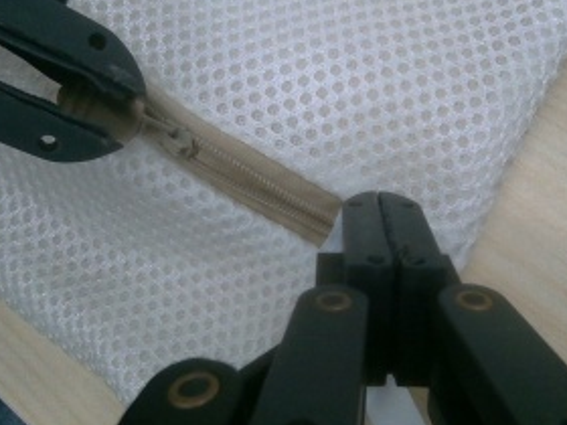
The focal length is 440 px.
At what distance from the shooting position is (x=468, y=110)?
0.102m

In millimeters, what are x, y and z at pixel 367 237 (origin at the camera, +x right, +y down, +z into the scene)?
(14, 4, 72)

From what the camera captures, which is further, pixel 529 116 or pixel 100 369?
pixel 100 369

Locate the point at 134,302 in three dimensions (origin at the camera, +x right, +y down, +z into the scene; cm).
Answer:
(-3.8, 2.3, 12.0)

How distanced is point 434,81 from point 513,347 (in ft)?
0.246

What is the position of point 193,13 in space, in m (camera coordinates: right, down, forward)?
(-0.025, -0.055, 0.124)

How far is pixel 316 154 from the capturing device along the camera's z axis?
0.110m

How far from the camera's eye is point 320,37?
0.375 feet

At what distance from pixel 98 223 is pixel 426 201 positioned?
0.283ft

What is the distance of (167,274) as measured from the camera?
119 mm

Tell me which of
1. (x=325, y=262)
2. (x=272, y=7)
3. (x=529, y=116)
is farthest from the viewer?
(x=272, y=7)

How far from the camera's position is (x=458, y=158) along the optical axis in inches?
3.98

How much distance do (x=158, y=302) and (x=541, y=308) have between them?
0.096 metres

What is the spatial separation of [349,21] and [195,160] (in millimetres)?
55

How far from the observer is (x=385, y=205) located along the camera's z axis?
8.4 cm

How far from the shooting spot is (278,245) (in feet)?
0.367

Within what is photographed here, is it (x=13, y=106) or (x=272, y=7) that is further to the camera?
(x=272, y=7)

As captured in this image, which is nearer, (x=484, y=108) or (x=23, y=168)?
(x=484, y=108)

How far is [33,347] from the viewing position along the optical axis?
13.5cm

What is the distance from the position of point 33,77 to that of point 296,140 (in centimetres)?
7.3

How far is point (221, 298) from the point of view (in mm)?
115

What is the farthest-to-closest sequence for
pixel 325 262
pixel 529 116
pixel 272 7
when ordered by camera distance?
pixel 272 7, pixel 529 116, pixel 325 262

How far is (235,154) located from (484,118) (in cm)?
6.3
